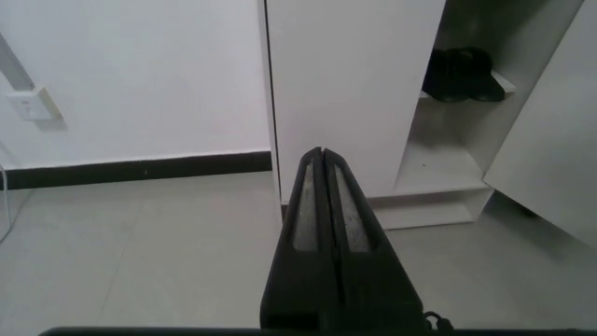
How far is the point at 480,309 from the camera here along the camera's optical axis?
2.195ft

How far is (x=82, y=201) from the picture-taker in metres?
0.90

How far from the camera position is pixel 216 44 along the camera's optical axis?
71.7 cm

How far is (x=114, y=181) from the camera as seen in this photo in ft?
3.04

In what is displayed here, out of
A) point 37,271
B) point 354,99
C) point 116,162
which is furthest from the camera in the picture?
point 116,162

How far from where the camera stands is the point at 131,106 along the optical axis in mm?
797

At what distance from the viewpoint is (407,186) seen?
733 mm

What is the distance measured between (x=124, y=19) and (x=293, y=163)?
494 mm

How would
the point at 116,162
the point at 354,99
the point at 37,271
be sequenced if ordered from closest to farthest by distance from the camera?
the point at 354,99, the point at 37,271, the point at 116,162

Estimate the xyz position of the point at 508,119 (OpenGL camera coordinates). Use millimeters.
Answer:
(450, 109, -650)

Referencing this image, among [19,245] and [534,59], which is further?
[19,245]

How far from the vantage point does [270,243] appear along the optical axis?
2.563ft

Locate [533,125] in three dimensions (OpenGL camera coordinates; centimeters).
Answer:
(46.0, 8.9, -59.6)

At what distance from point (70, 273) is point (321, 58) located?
770 millimetres

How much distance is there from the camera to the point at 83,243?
2.613ft

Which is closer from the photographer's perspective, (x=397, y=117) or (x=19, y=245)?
(x=397, y=117)

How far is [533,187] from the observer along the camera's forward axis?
25.28 inches

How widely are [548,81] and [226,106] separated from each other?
27.46 inches

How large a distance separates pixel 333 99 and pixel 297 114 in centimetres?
6.6

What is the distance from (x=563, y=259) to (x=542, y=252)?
4.5 centimetres

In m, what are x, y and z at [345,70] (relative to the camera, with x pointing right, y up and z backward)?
(0.076, 0.159, -0.485)

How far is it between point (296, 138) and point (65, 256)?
0.68 metres

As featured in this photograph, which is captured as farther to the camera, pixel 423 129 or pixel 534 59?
pixel 423 129
